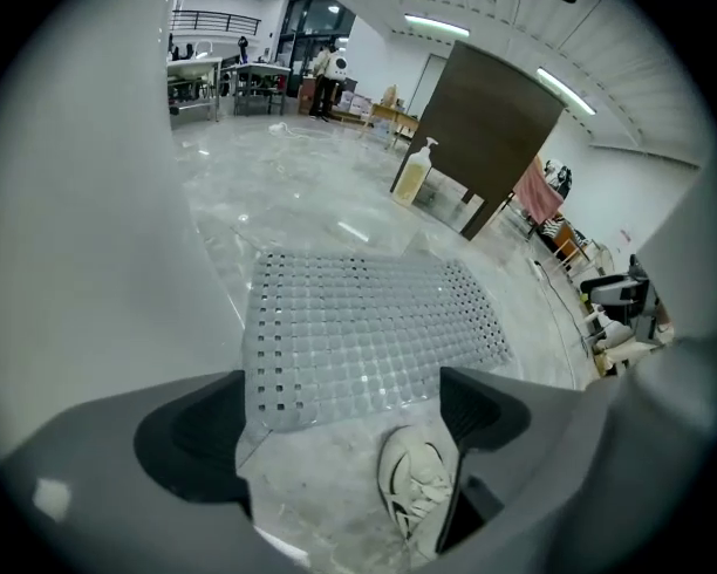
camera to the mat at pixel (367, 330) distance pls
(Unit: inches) Somewhere near 13.5 inches.
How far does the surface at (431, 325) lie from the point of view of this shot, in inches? Close to 15.7 inches.
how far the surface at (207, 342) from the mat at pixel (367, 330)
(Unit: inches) Best guess: 11.5 inches.
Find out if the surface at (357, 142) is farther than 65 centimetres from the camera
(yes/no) yes
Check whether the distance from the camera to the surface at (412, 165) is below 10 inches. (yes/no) no
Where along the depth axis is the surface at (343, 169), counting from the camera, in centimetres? 86.1 centimetres.
